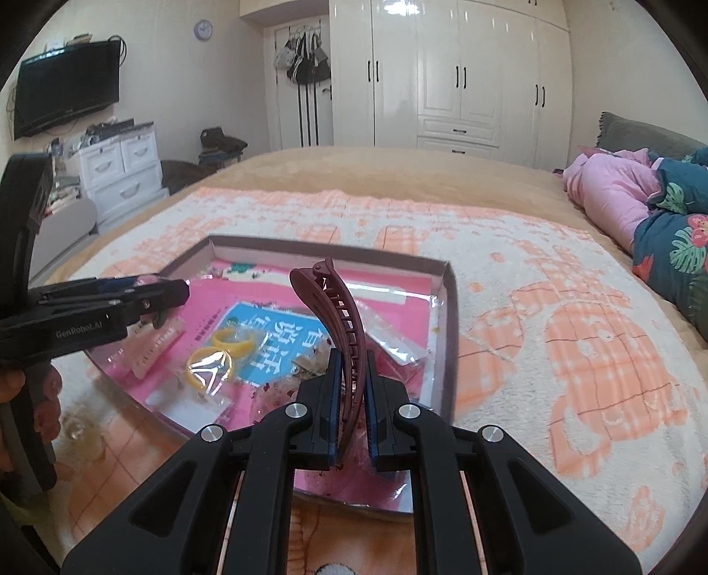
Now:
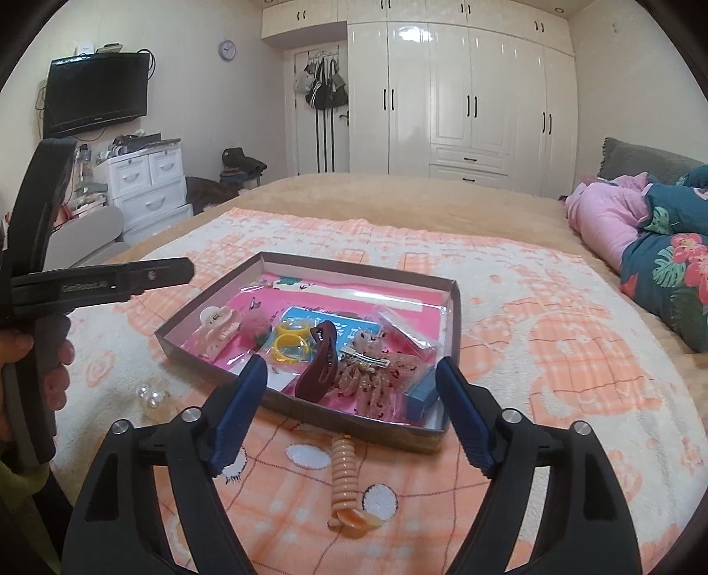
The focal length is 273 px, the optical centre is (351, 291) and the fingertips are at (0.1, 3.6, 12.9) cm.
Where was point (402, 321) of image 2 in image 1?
[377, 319]
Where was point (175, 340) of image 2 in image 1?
[100, 355]
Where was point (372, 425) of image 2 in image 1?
[322, 502]
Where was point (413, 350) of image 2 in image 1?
[390, 367]
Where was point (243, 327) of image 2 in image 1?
[180, 332]
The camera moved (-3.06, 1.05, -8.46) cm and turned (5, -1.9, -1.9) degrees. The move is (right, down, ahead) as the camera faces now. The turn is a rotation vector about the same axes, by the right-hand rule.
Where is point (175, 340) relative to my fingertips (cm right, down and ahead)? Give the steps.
Same point in image 1: (100, 355)
Lens distortion: too large to triangulate
Estimated depth ≈ 27.0 cm
Right of the camera ≈ -20.8 cm
Down from the camera ≈ 5.9 cm
Offset = (right, down, depth) - fingertips = (-20.8, 5.9, 27.0) - (0.1, 3.6, 12.9) = (-20.9, 2.3, 14.1) cm
Between the fingers? no
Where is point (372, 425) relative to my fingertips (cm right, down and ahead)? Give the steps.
Same point in image 1: (322, 502)
Lens distortion: too large to triangulate
Estimated depth ≈ 17.4 cm
Right of the camera ≈ 1.5 cm
Down from the camera ≈ 9.4 cm
Offset = (right, down, depth) - fingertips = (1.5, 9.4, 17.4) - (0.1, 3.6, 12.9) = (1.4, 5.8, 4.5) cm
Between the fingers? no
